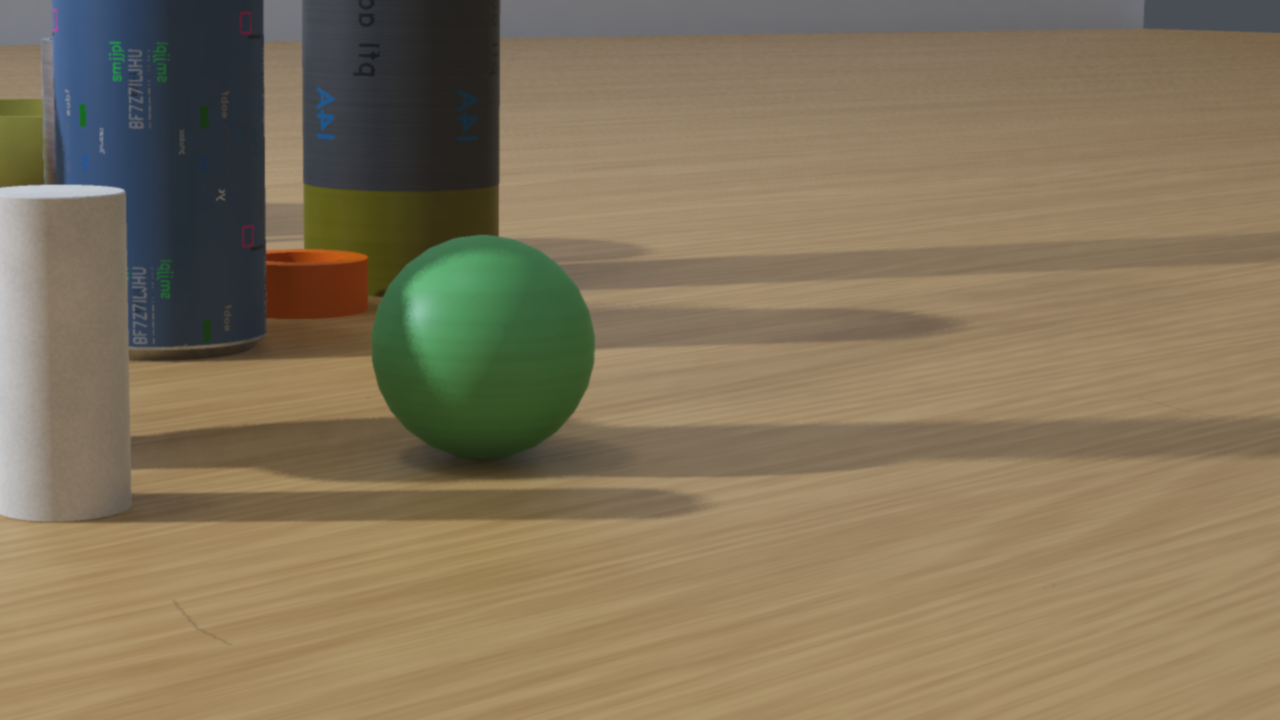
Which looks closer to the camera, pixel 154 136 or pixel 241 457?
pixel 241 457

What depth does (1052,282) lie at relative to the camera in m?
0.998

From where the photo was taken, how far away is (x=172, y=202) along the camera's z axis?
76.0 cm

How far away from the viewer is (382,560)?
0.518m

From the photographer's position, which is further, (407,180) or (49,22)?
(49,22)

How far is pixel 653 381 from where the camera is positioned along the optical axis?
74.6cm

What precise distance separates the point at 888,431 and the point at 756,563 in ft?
0.520

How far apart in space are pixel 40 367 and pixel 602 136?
4.211ft

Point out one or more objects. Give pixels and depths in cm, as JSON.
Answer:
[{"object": "cylinder", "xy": [64, 354], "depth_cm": 54.2}]

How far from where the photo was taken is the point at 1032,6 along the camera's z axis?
528.3 cm

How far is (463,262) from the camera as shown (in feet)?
1.982

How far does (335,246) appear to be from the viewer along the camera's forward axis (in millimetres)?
929

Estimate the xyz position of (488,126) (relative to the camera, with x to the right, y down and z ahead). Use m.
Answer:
(-0.058, -0.089, 0.938)

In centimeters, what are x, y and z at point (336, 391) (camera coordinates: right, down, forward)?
(-8.9, 0.9, 72.0)

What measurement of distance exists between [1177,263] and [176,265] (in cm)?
48.7

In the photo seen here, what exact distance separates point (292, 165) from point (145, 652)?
1.088m

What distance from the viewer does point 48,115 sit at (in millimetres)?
969

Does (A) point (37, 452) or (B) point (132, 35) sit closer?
(A) point (37, 452)
